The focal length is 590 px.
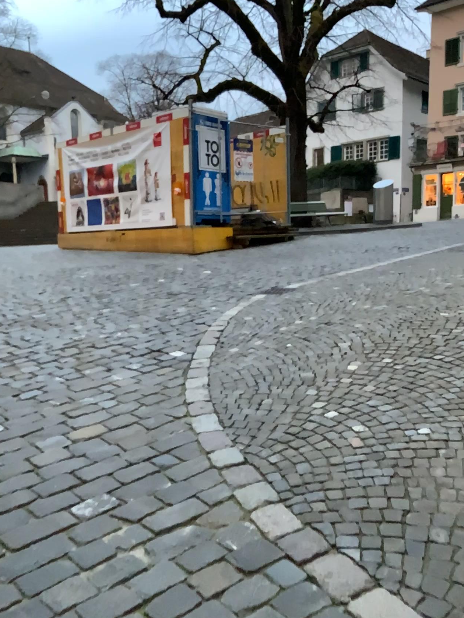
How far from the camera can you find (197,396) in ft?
12.1

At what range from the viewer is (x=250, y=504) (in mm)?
2411

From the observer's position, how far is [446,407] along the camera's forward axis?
3.11m

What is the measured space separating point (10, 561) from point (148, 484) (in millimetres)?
695

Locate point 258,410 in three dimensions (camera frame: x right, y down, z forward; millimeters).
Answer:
(153, 584, 3392)

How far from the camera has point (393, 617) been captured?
5.81ft

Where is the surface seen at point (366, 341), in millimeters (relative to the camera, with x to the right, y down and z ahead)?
(1016, 246, 4483)

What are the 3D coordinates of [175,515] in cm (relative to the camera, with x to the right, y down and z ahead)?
(-22, 82, 234)

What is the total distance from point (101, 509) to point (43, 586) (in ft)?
1.59

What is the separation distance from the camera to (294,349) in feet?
14.7

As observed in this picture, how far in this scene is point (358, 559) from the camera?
203cm

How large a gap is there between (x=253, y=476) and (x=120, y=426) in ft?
2.99

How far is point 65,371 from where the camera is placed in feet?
13.6

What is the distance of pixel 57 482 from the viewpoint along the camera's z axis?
8.49 feet

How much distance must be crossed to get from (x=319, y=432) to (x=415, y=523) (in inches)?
34.0

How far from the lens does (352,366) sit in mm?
3955

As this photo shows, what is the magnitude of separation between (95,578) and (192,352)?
272 cm
